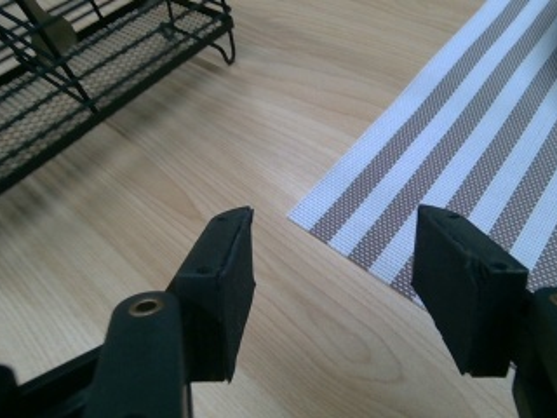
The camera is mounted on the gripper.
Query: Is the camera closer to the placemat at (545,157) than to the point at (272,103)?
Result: Yes.
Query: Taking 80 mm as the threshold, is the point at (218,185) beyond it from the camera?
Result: Yes.
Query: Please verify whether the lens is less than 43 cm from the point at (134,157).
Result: Yes.
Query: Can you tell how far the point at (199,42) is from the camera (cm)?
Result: Estimated at 22.9 cm.
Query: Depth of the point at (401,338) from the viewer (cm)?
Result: It's about 14.9 cm away.
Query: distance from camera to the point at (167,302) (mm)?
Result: Around 69 mm.
